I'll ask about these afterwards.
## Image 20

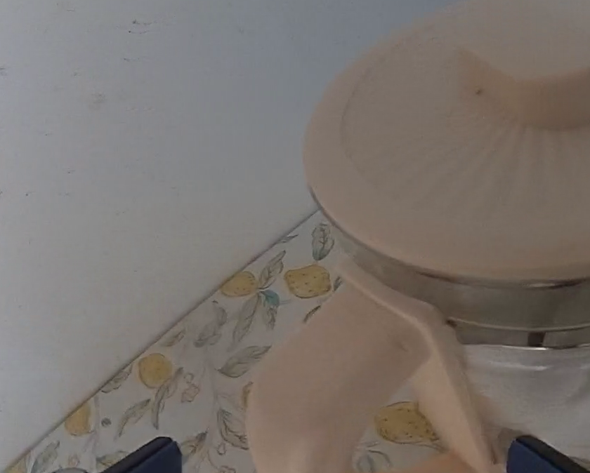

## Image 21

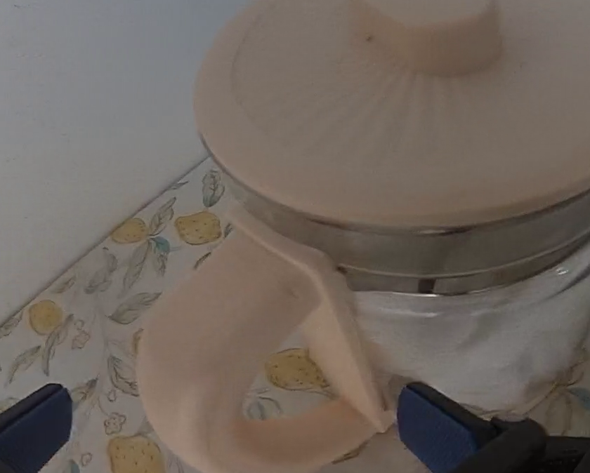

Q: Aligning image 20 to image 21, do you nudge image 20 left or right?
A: Left
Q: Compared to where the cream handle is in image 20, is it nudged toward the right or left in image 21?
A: Left
